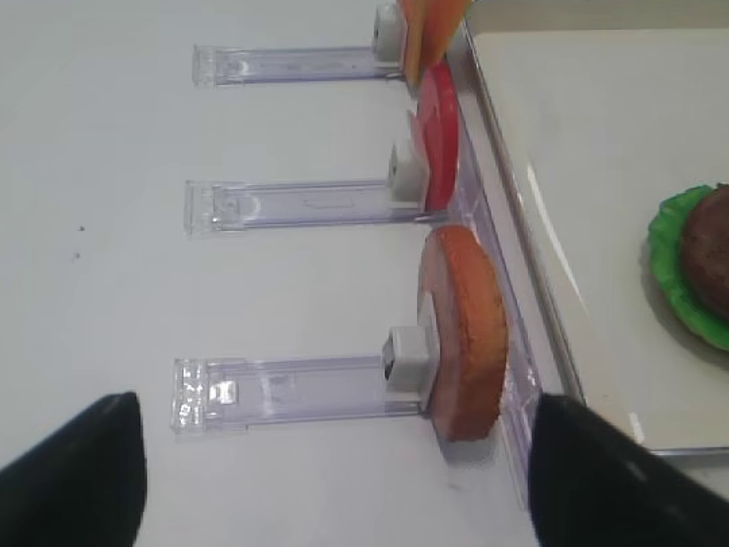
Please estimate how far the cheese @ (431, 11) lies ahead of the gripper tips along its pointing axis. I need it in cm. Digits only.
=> 36.3
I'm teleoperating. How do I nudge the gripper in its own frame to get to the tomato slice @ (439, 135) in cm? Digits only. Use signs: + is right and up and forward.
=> [+6.0, +0.5, +25.9]
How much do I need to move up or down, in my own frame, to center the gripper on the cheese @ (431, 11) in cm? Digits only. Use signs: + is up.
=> +6.7
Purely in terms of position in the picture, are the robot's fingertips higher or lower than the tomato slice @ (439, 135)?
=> lower
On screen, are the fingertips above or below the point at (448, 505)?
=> above
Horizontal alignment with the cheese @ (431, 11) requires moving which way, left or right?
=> right
